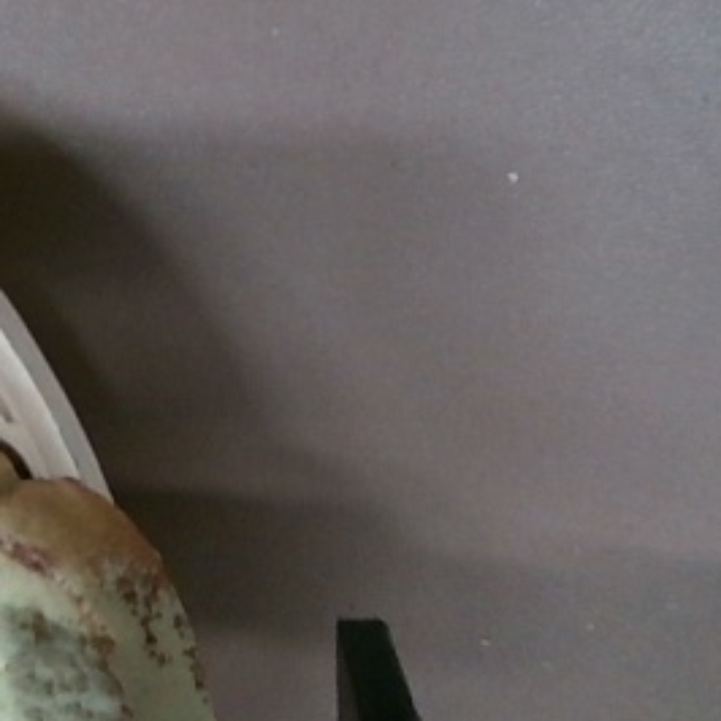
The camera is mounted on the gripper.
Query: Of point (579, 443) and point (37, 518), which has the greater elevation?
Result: point (37, 518)
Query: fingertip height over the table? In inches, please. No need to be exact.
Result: 2
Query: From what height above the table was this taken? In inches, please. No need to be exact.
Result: 8
